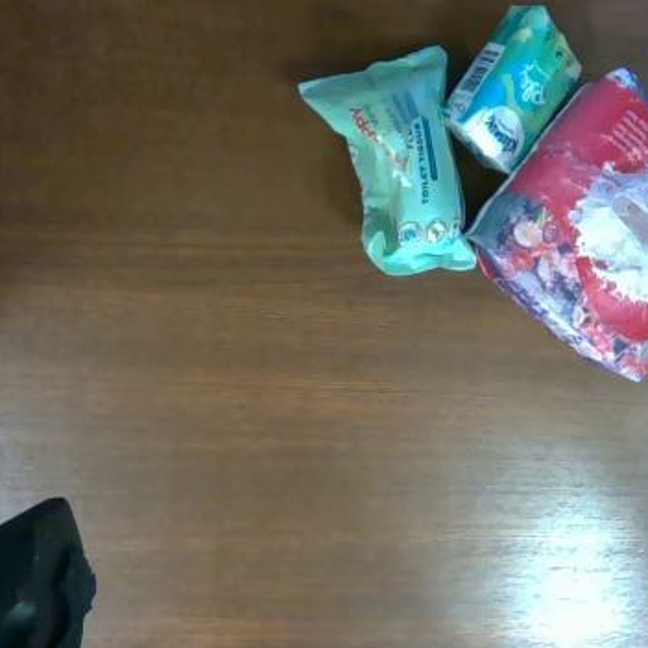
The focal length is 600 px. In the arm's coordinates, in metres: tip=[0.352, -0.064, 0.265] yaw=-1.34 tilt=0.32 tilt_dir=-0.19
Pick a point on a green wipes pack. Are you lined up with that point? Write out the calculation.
Green wipes pack: at (381, 104)
Going straight down, the gripper lands at: (317, 300)
Error right in the image ≈ 0.032 m
Error up in the image ≈ 0.107 m
Image right, in the arm's axes = (cos(yaw), sin(yaw)) = (cos(-1.34), sin(-1.34)) = (0.229, -0.973)
Image up, in the arm's axes = (-sin(yaw), cos(yaw)) = (0.973, 0.229)
Move = error right × image right + error up × image up = 0.032 × (0.229, -0.973) + 0.107 × (0.973, 0.229) = (0.111, -0.007) m
Target = tip + move = (0.352, -0.064) + (0.111, -0.007) = (0.463, -0.071) m
Distance to move = √(0.111² + (-0.007)²) = 0.111 m
Lined up (within 0.02 m)? 0.111 ≥ 0.02, so no
